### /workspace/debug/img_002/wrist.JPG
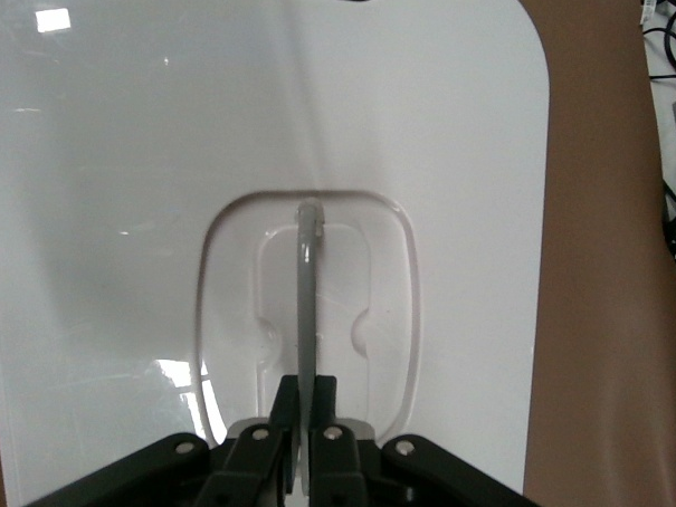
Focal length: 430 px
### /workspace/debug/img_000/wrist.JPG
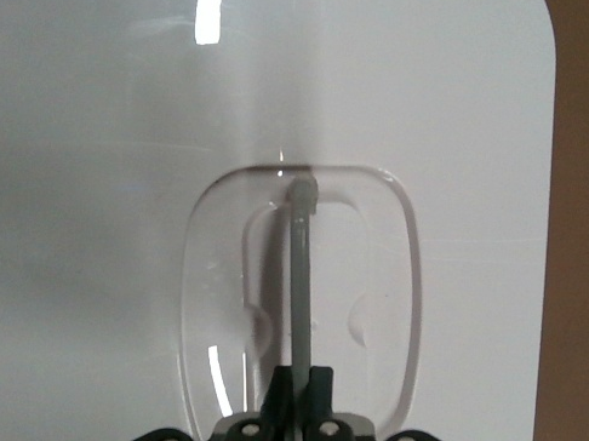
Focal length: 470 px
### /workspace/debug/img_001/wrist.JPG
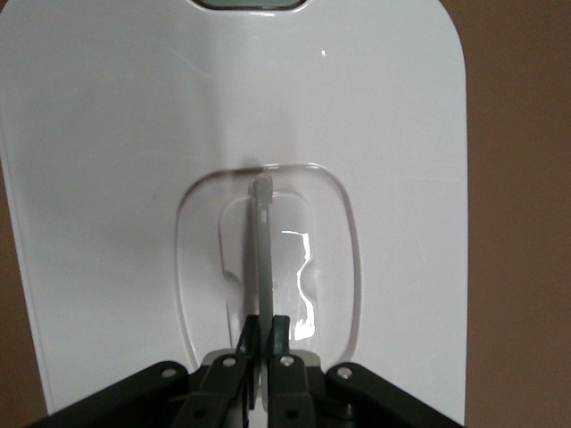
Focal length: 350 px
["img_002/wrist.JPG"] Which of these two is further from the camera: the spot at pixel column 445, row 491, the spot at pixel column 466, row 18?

The spot at pixel column 466, row 18

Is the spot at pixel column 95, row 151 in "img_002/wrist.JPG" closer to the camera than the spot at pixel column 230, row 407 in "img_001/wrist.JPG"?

No

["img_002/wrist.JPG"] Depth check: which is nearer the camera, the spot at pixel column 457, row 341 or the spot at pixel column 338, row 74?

The spot at pixel column 338, row 74

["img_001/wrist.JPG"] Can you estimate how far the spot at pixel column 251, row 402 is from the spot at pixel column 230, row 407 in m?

0.039 metres

